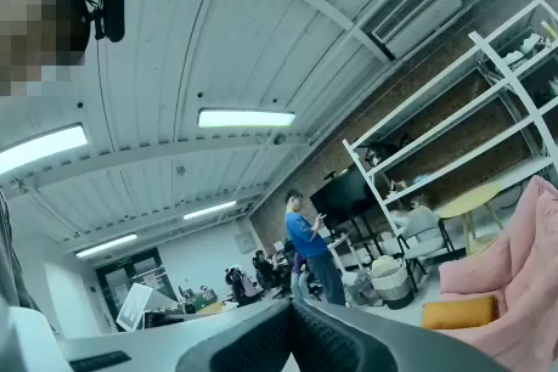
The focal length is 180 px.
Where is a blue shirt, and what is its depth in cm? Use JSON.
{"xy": [298, 226], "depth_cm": 183.8}
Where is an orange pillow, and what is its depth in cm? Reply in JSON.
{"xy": [449, 317], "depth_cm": 61.1}
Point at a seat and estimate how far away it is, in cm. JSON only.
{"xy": [424, 226], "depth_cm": 185.7}
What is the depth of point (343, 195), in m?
2.993
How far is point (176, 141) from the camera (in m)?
2.120
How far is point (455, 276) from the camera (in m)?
0.775
